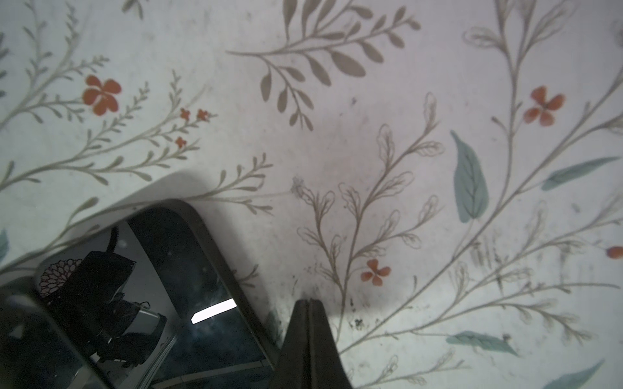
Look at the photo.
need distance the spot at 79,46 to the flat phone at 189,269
8.7 cm
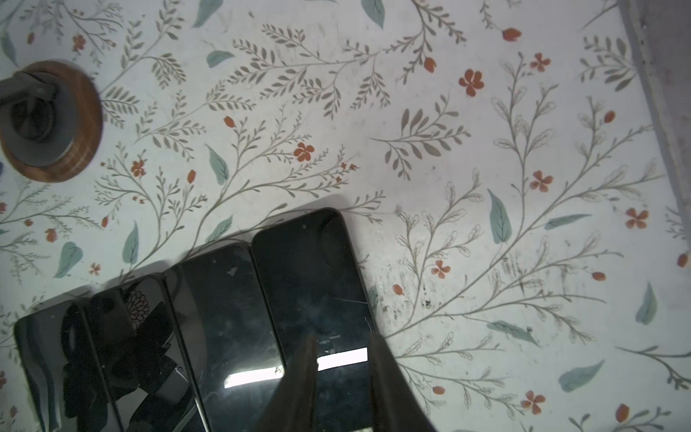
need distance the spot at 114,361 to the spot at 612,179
38.2 cm
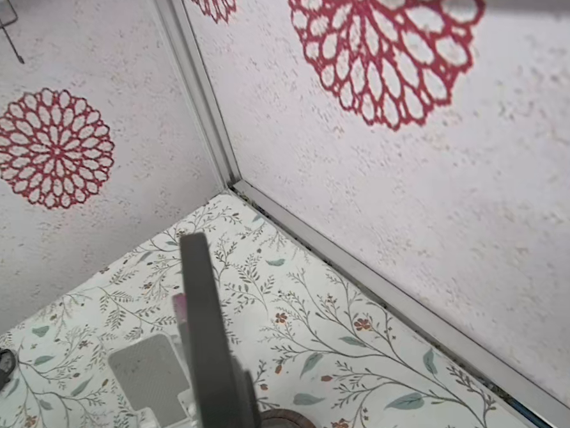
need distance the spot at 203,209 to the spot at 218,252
12.1 cm
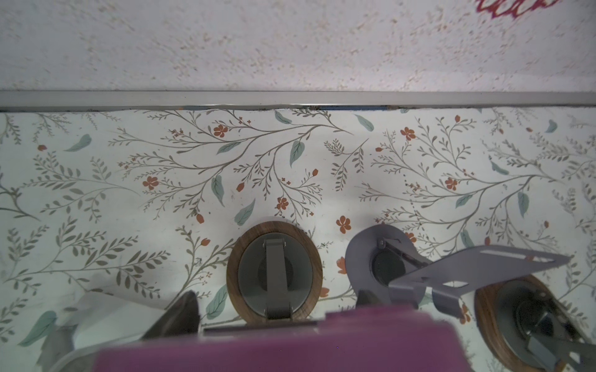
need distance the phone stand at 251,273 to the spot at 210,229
6.0 cm
